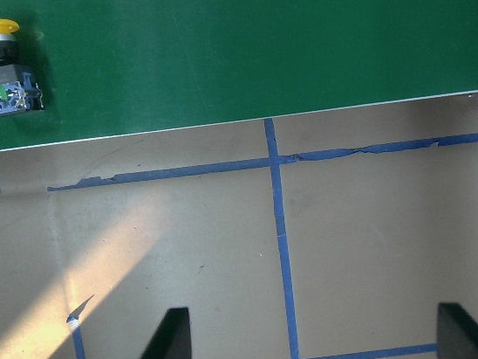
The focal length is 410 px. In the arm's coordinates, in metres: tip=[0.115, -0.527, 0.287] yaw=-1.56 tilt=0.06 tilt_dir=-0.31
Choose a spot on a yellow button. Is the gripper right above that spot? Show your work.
Yellow button: at (9, 26)
Spot straight below the gripper: (287, 206)
Offset right in the image: about -0.241 m
Offset up in the image: about 0.174 m
Image right, in the arm's axes = (cos(yaw), sin(yaw)) = (cos(-1.56), sin(-1.56)) = (0.011, -1.000)
Image up, in the arm's axes = (-sin(yaw), cos(yaw)) = (1.000, 0.011)
Move = offset right * image right + offset up * image up = -0.241 * (0.011, -1.000) + 0.174 * (1.000, 0.011) = (0.171, 0.243) m
Target = tip + move = (0.115, -0.527) + (0.171, 0.243) = (0.286, -0.284) m
Distance to move = sqrt(0.171^2 + 0.243^2) = 0.297 m
Lined up (within 0.02 m)? 0.297 >= 0.02, so no
